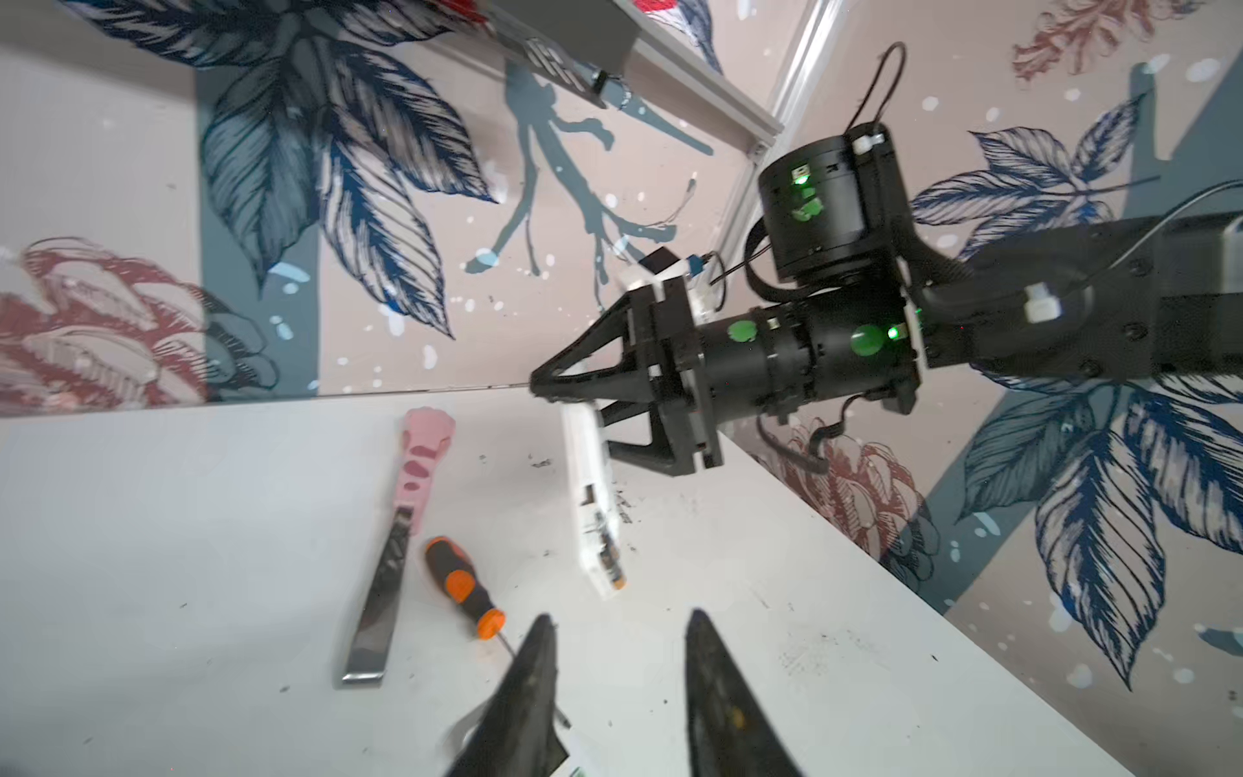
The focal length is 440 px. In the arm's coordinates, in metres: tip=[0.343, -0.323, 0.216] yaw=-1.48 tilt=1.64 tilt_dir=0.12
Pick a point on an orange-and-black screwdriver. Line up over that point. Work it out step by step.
Orange-and-black screwdriver: pixel (450, 568)
Where the gripper would land: below the image
Gap right in the image ≈ -0.060 m
Gap up in the image ≈ 0.167 m
Image right, in the arm's axes = (cos(yaw), sin(yaw)) = (cos(-1.48), sin(-1.48)) = (0.091, -0.996)
Image up, in the arm's axes = (-sin(yaw), cos(yaw)) = (0.996, 0.091)
Move = gap right * image right + gap up * image up = -0.060 * (0.091, -0.996) + 0.167 * (0.996, 0.091) = (0.161, 0.075) m
Target = tip + move = (0.343, -0.323) + (0.161, 0.075) = (0.504, -0.248) m
Distance to move = sqrt(0.161^2 + 0.075^2) = 0.178 m
Lined up already (within 0.02 m)? 0.178 >= 0.02, so no
